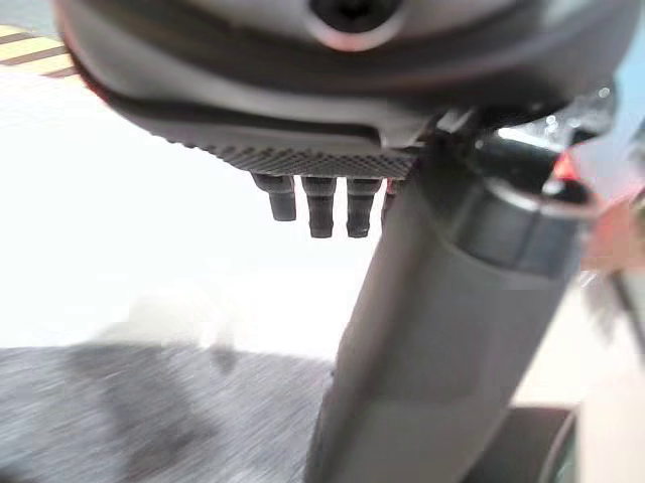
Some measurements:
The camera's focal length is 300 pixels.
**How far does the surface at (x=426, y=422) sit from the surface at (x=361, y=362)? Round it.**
2 centimeters

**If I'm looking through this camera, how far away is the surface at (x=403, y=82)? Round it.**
Depth: 5 centimeters.

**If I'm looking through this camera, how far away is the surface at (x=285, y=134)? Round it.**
Depth: 7 centimeters.

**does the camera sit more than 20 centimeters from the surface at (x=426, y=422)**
nope

